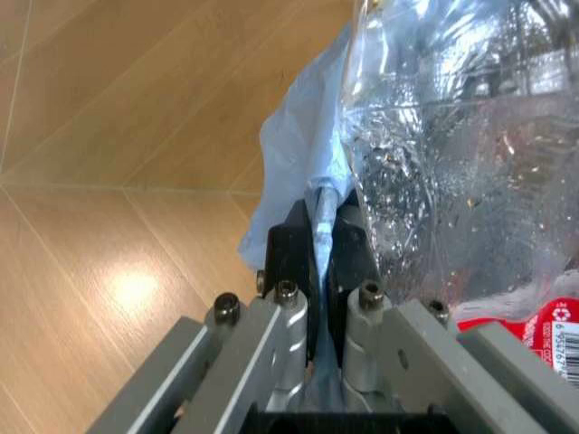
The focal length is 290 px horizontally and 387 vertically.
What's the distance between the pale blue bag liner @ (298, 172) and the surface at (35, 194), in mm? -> 586 mm.
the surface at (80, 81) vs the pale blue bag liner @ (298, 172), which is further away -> The surface at (80, 81).
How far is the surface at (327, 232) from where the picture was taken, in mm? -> 94 mm.
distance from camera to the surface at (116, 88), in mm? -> 569 mm.
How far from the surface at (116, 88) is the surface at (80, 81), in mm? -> 64 mm.
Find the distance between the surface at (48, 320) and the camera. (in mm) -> 475 mm.
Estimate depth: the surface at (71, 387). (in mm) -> 465 mm.
